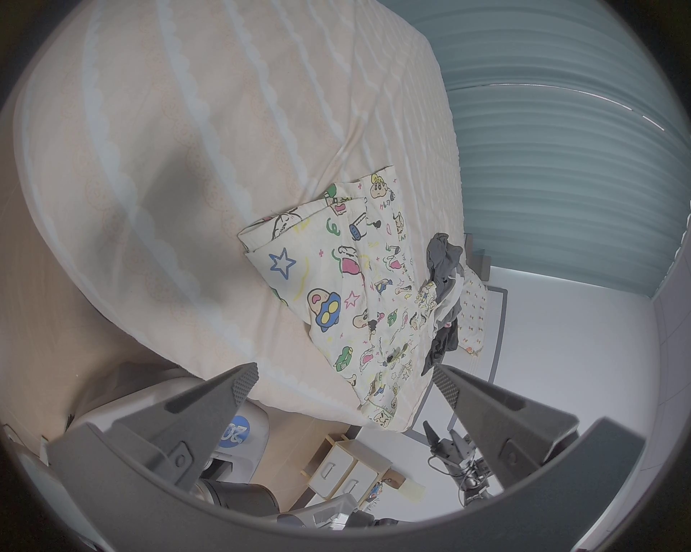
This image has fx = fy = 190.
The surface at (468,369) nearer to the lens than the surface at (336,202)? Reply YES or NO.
NO
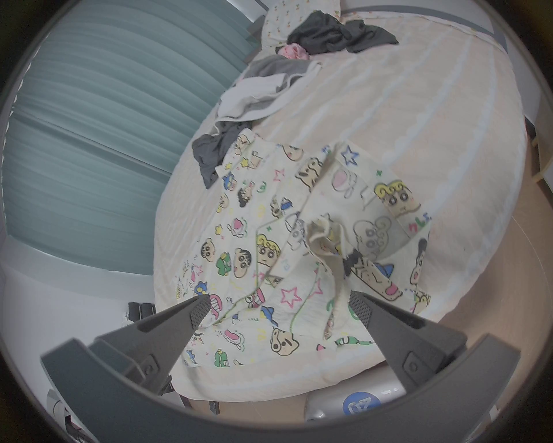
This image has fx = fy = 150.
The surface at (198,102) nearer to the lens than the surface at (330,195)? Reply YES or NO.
NO
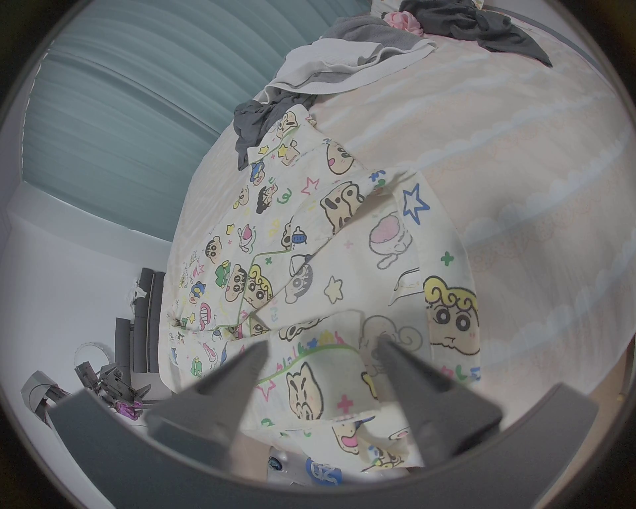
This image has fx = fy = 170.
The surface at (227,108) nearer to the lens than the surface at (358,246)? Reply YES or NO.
NO
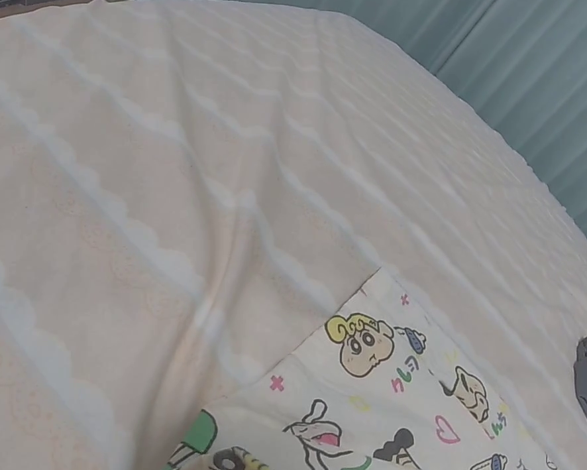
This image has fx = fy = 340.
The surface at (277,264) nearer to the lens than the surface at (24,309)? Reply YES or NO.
NO
